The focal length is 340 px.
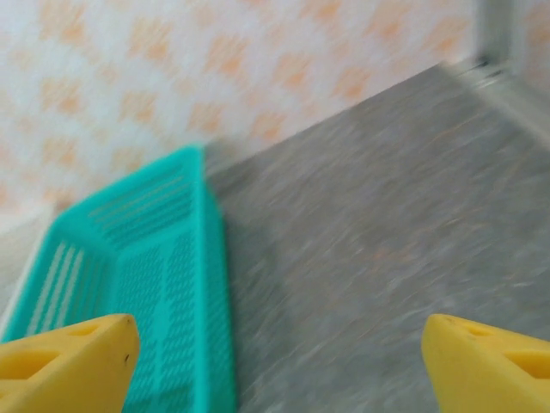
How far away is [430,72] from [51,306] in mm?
608

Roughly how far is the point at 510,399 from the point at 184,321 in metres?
0.391

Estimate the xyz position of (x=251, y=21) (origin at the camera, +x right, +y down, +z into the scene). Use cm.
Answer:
(-3.4, -22.7, 41.8)

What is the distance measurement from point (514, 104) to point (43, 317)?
0.632m

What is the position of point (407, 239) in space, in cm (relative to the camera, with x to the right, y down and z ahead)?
(13.5, 3.8, 35.0)

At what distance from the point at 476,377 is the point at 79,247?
53.5 centimetres

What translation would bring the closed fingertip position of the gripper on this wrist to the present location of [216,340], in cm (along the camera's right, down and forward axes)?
(-5.7, 9.1, 21.5)

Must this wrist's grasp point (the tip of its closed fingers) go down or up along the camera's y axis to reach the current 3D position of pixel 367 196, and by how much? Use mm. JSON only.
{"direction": "up", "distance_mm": 44}

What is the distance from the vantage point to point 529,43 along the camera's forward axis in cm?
43.9

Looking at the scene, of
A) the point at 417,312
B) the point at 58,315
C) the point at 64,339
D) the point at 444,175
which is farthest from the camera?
the point at 58,315

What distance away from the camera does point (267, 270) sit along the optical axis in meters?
0.402

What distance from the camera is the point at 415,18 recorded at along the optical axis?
1.477ft

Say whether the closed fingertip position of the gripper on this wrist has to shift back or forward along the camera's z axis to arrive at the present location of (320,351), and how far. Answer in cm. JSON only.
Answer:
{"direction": "forward", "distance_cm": 22.6}

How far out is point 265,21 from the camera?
0.421 meters

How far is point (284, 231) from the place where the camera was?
427 millimetres

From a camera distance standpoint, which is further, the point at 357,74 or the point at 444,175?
the point at 357,74

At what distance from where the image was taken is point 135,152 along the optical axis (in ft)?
1.692

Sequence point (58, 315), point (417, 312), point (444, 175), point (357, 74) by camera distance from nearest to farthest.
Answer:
point (417, 312) → point (444, 175) → point (58, 315) → point (357, 74)

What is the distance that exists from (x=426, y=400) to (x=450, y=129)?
0.305 metres

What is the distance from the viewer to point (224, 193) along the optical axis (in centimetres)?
52.6

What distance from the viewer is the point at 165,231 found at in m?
0.513

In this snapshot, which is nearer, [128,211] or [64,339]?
[64,339]

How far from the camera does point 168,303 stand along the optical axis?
432 mm

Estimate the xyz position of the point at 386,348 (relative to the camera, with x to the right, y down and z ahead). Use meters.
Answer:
(0.096, 0.129, 0.296)

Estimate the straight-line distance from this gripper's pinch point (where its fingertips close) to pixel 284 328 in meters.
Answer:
0.272

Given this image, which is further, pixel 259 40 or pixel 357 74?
pixel 357 74

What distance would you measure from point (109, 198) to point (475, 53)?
57.6cm
